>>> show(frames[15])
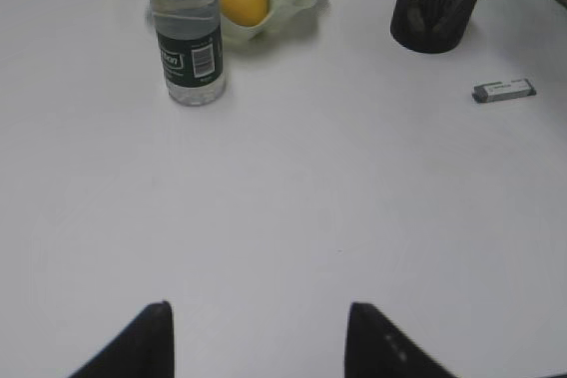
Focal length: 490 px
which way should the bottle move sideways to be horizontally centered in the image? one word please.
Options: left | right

right

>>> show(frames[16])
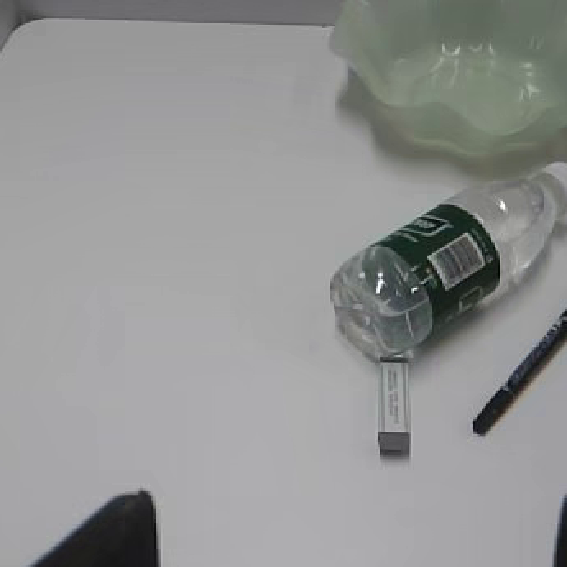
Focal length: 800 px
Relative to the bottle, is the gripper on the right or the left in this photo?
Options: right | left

left

